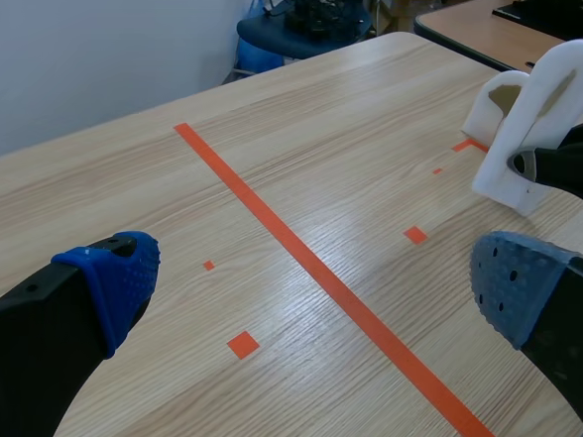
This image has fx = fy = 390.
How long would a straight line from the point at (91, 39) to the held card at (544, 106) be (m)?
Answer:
1.003 metres.
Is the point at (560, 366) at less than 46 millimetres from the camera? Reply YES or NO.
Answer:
NO.
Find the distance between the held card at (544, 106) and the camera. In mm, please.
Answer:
358 millimetres.
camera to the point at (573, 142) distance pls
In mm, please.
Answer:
367 millimetres.
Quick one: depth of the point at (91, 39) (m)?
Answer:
0.963 metres.
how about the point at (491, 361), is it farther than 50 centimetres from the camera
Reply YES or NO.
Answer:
NO.
